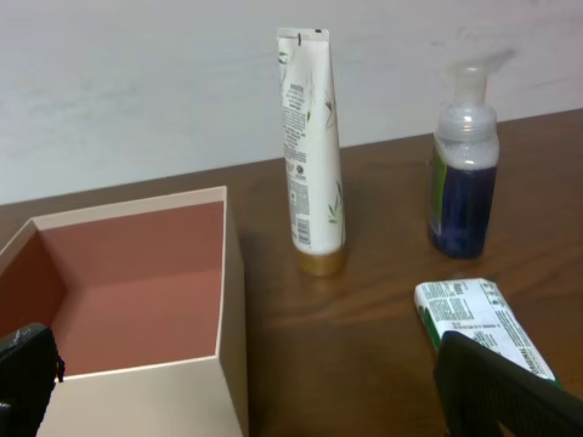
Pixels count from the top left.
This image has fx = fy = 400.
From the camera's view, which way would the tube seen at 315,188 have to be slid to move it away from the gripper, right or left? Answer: right
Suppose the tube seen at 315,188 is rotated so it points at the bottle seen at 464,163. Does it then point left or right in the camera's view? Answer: right
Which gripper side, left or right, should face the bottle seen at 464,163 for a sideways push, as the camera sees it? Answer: right
